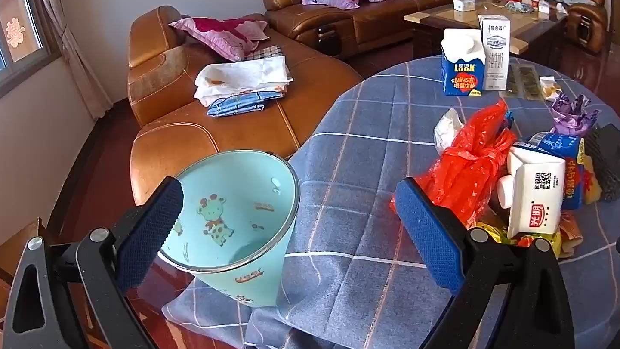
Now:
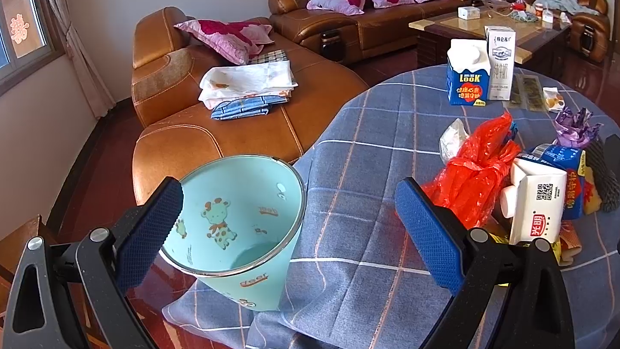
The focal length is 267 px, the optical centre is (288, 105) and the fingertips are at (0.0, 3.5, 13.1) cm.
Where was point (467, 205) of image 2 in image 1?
[462, 195]
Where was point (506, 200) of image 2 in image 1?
[503, 190]
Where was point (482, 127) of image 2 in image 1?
[476, 116]
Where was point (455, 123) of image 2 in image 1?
[449, 112]
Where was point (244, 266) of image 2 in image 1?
[238, 261]
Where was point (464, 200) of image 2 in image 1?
[459, 190]
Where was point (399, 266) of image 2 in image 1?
[393, 259]
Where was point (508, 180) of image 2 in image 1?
[505, 169]
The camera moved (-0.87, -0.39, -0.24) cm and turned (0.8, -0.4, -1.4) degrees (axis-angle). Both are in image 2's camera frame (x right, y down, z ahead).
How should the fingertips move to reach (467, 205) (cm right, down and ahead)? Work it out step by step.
In image 1: (462, 195)
Lens distortion: too large to triangulate
Depth by eye ≈ 16.6 cm
Right of the camera ≈ 14.4 cm
Down from the camera ≈ 7.9 cm
From the fingertips = (right, down, depth) - fingertips = (14.4, 7.9, 16.6) - (0.0, 3.5, 13.1) = (14.4, 4.4, 3.5) cm
Between the fingers? no
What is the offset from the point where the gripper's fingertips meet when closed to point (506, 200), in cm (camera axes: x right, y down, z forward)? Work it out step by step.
In image 1: (503, 190)
Lens distortion: too large to triangulate
Depth by eye ≈ 16.5 cm
Right of the camera ≈ 19.3 cm
Down from the camera ≈ 8.4 cm
From the fingertips = (right, down, depth) - fingertips = (19.3, 8.4, 16.5) - (0.0, 3.5, 13.1) = (19.3, 4.9, 3.4) cm
Between the fingers? no
